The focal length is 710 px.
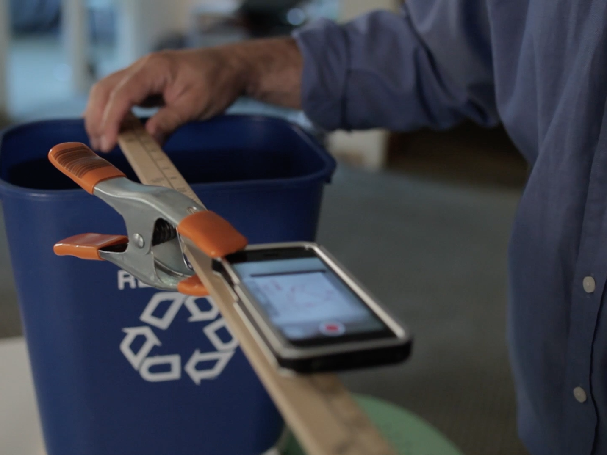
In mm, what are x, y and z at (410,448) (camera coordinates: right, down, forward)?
(115, 238, 774)

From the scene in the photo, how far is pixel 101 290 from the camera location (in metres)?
0.59

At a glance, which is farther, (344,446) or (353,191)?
(353,191)

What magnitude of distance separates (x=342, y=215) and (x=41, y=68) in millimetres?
2295

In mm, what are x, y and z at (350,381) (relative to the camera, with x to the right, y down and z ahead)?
(101, 334, 1554)

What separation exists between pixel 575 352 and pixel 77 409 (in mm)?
449

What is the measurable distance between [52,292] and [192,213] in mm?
232

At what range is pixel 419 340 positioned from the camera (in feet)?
5.56

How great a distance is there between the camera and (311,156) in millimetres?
696

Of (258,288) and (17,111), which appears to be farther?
(17,111)

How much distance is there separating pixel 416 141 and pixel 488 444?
6.44ft

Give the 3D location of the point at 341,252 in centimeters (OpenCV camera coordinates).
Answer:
(11, 7, 206)

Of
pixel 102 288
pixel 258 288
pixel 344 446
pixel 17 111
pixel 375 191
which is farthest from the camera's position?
pixel 17 111

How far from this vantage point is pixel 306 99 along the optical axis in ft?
2.67

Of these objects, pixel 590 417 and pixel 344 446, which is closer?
pixel 344 446

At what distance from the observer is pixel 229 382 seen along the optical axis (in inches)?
26.2

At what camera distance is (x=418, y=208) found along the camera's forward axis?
2442 millimetres

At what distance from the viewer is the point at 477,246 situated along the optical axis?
2.18m

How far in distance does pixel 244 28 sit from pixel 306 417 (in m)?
3.59

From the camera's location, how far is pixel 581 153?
2.00ft

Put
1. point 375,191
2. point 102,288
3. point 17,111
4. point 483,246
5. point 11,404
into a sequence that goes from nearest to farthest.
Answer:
point 102,288 < point 11,404 < point 483,246 < point 375,191 < point 17,111

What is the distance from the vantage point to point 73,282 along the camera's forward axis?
581 mm

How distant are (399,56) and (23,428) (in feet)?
1.84
